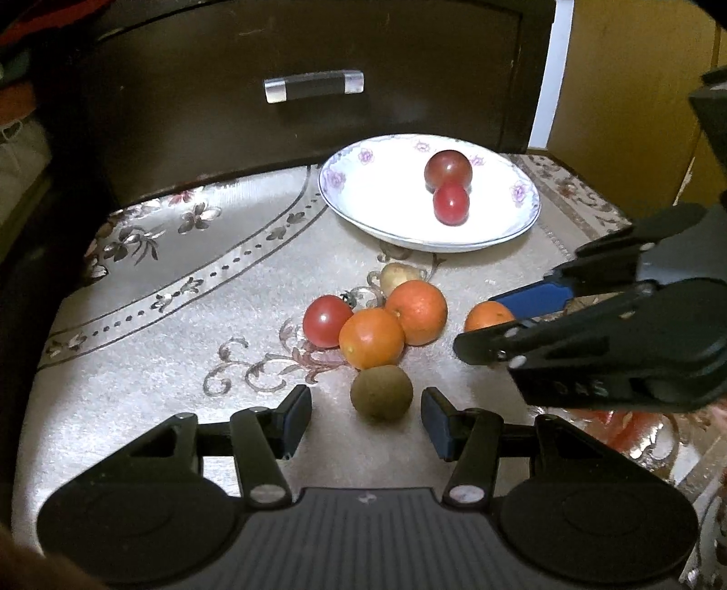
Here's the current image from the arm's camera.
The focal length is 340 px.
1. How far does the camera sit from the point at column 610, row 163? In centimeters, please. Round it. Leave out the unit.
60
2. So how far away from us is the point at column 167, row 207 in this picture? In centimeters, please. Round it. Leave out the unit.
28
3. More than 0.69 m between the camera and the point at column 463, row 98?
no
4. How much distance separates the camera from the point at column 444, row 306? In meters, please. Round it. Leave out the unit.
0.17
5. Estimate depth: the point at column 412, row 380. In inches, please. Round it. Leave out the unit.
7
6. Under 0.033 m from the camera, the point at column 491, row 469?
no
